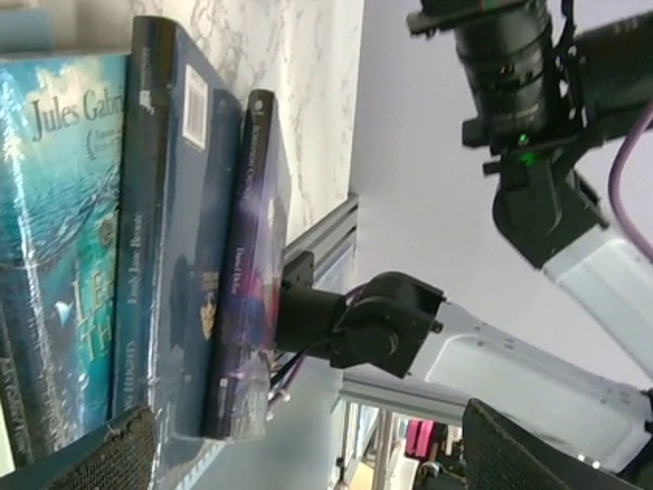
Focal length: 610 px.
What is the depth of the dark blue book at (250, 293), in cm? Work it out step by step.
Physical size ≈ 21.4 cm
Edge pixels: (232, 439), (276, 100)
Apparent size = √((276 − 232)² + (439 − 100)²) = 342 px
Distance from the camera = focal length × physical size / apparent size = 610 × 21.4 / 342 = 38.2 cm
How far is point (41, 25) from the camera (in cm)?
23.9
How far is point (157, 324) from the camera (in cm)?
26.7
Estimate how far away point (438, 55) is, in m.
0.709
